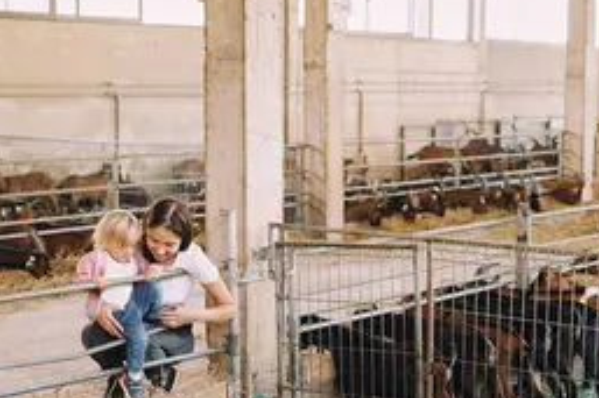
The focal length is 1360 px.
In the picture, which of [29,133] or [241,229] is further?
[29,133]

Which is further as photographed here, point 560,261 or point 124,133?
point 124,133

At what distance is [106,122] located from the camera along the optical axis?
19104mm

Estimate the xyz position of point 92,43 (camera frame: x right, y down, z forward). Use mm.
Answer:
(-2811, -2118, 18930)

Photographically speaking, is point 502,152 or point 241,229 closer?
point 241,229

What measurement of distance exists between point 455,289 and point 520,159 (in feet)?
46.9

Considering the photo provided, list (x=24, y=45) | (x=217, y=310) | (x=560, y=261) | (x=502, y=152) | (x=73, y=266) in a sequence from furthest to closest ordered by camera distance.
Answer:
(x=502, y=152), (x=24, y=45), (x=73, y=266), (x=560, y=261), (x=217, y=310)

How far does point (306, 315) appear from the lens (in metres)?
8.17

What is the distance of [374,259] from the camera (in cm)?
1077

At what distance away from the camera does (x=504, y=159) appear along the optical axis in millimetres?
20849

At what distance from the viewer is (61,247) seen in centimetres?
1327

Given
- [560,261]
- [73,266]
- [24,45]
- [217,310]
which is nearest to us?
[217,310]

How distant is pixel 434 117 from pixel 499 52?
279 centimetres

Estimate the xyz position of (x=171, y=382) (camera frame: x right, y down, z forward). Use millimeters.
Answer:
(-704, 1014, 7526)

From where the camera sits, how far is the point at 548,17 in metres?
29.5

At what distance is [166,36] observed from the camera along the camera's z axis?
19990mm

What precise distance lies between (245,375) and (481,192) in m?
11.7

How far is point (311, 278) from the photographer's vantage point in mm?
10784

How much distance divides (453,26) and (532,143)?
8.98 feet

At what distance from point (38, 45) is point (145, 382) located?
1151 cm

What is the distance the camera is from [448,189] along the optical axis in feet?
60.8

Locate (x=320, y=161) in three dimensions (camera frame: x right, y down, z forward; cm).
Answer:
(22, -39, 1443)

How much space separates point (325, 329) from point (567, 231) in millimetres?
7251
